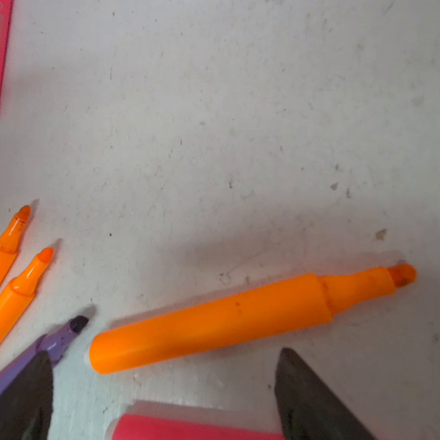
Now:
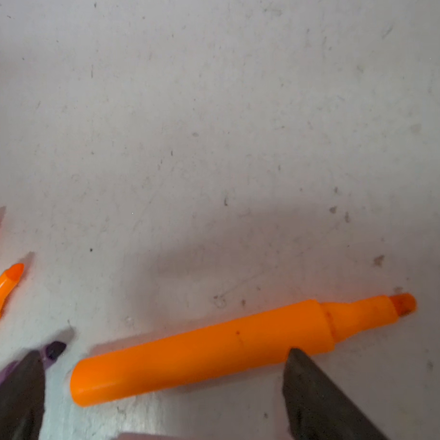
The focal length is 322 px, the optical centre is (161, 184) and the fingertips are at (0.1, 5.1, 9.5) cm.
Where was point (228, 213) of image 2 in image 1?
[232, 195]
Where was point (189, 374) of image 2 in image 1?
[195, 345]
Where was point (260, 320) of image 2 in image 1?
[259, 294]
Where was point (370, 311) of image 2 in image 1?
[366, 282]
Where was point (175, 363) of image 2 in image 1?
[182, 335]
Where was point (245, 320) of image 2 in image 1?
[245, 294]
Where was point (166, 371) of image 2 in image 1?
[174, 343]
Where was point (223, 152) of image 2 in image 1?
[228, 138]
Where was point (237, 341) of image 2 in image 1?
[238, 313]
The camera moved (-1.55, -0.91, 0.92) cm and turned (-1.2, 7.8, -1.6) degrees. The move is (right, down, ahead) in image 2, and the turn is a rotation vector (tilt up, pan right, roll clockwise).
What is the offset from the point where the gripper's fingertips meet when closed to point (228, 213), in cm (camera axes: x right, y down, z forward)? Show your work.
Same point in image 1: (232, 195)
Lens distortion: small
Corrected for the turn = (232, 195) rotated by (1.2, -7.8, 1.6) degrees = (187, 189)
Shift in x = 187 − 228 = -41 px
Pixels from centre = 187 − 161 = 26 px
Depth = (focal length × move right − pixels from centre × move ahead) / shift = (322 × (-1.55) − 26 × 0.92) / (-41) = (-499.1 − 23.92) / (-41) = -523.02 / (-41) = 12.8 cm
Right of the camera = (x − centre x) × depth / focal length = (228 − 161) × 12.8 / 322 = 2.7 cm
Down from the camera = (y − centre y) × depth / focal length = (213 − 184) × 12.8 / 322 = 1.2 cm
Offset = (right, down, depth) − fingertips = (2.7, 1.2, 12.8) − (0.1, 5.1, 9.5) = (2.6, -3.9, 3.3) cm
Between the fingers? no
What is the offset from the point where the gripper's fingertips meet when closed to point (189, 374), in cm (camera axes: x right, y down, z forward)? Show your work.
Same point in image 1: (195, 345)
Lens distortion: small
Corrected for the turn = (195, 345) rotated by (1.2, -7.8, 1.6) degrees = (147, 336)
Shift in x = 147 − 189 = -42 px
Pixels from centre = 147 − 161 = -14 px
Depth = (focal length × move right − pixels from centre × move ahead) / shift = (322 × (-1.55) − (-14) × 0.92) / (-42) = (-499.1 − (-12.88)) / (-42) = -486.22 / (-42) = 11.6 cm
Right of the camera ≈ 1.0 cm
Down from the camera ≈ 6.4 cm
Offset = (right, down, depth) − fingertips = (1.0, 6.4, 11.6) − (0.1, 5.1, 9.5) = (0.9, 1.3, 2.1) cm
Between the fingers? no
